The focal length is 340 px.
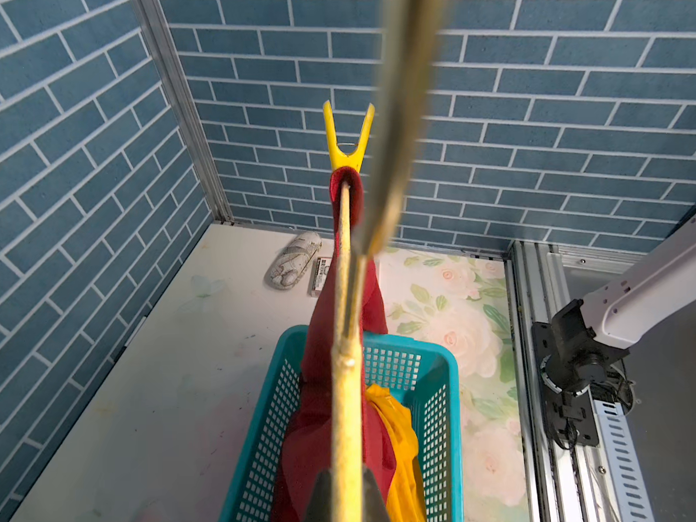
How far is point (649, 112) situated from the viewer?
55.6cm

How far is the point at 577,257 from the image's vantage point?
0.74 m

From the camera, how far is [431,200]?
28.94 inches

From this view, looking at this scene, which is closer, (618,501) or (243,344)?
(618,501)

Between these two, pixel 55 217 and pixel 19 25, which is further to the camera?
pixel 55 217

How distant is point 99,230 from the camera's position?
1.857 feet

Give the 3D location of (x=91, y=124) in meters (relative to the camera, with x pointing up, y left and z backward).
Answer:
(0.201, 0.405, -0.540)

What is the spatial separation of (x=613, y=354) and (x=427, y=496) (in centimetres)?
30.4

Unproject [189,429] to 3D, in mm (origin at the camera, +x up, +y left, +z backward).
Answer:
(-248, 249, -509)

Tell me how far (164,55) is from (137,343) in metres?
0.50

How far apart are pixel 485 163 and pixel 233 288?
21.86 inches

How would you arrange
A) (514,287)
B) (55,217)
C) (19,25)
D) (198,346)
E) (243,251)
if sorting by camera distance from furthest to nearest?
(243,251)
(514,287)
(198,346)
(55,217)
(19,25)

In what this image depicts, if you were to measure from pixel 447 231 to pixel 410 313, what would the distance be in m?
0.23

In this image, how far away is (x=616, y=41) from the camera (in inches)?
19.96

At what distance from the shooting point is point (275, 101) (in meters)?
0.67

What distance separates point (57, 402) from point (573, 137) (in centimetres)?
94.4

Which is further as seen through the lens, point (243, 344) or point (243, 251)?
point (243, 251)

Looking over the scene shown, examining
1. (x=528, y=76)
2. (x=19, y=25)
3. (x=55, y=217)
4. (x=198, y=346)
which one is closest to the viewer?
(x=19, y=25)

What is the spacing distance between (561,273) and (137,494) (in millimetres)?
829

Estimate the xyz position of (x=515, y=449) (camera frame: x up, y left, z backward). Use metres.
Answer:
(-0.264, -0.250, -0.488)

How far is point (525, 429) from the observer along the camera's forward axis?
0.51 metres

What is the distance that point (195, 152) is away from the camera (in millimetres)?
762

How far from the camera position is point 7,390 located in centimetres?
44.0
